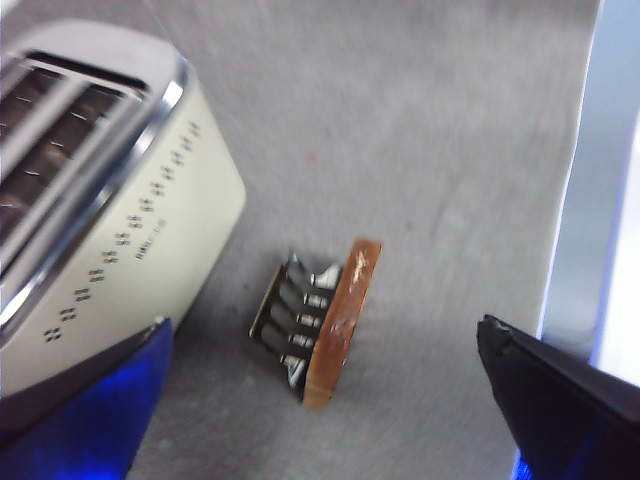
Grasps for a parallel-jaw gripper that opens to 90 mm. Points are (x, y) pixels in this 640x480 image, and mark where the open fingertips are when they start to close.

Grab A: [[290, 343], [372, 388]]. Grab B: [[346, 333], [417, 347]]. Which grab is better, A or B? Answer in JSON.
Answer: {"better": "A", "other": "finger_hits_object"}

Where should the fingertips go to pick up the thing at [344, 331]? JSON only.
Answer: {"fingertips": [[320, 308], [378, 328]]}

